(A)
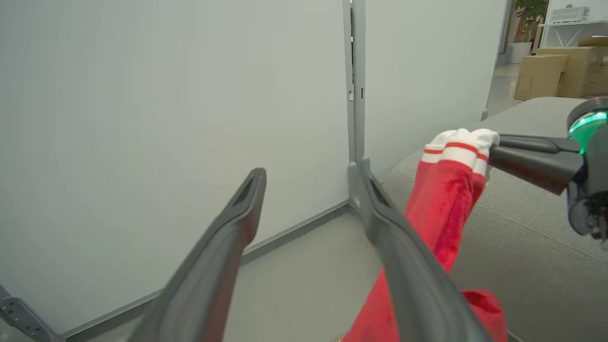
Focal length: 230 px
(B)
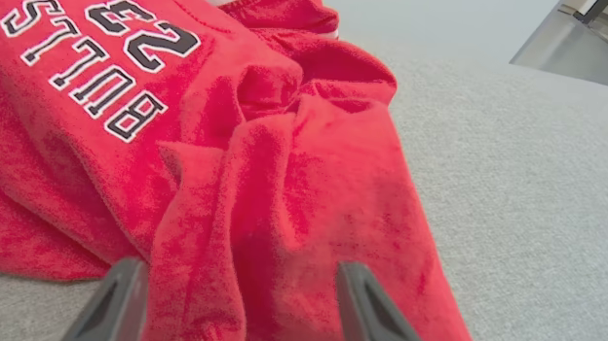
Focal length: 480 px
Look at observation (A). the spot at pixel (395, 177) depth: 60.9 cm
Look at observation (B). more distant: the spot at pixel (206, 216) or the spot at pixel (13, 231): the spot at pixel (13, 231)
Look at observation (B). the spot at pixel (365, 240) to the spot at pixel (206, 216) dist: 4.6 cm
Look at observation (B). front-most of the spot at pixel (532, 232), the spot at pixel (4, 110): the spot at pixel (4, 110)
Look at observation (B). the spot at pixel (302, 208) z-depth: 12.9 cm
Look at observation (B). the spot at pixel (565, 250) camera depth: 33.1 cm
